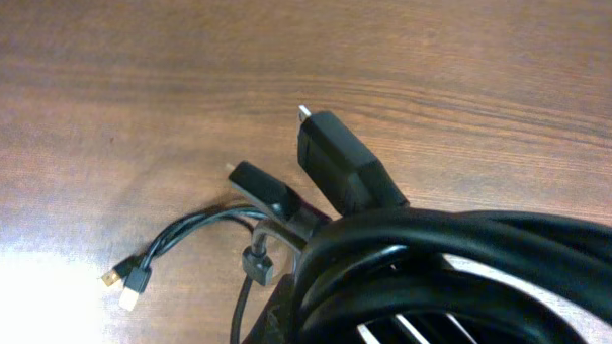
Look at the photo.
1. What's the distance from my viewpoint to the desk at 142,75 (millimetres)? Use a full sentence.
The distance between the lens and the desk at 142,75 is 299 mm.
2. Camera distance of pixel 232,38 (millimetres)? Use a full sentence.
In this image, the depth of pixel 232,38 is roughly 304 mm.
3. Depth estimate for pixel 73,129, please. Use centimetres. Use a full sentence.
The camera is separated from pixel 73,129 by 29.6 cm.
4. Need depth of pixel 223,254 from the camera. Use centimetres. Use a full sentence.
Pixel 223,254 is at a depth of 30.9 cm.
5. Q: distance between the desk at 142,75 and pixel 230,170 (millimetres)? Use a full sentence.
The Euclidean distance from the desk at 142,75 to pixel 230,170 measures 116 mm.
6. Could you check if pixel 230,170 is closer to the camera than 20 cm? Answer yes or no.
No
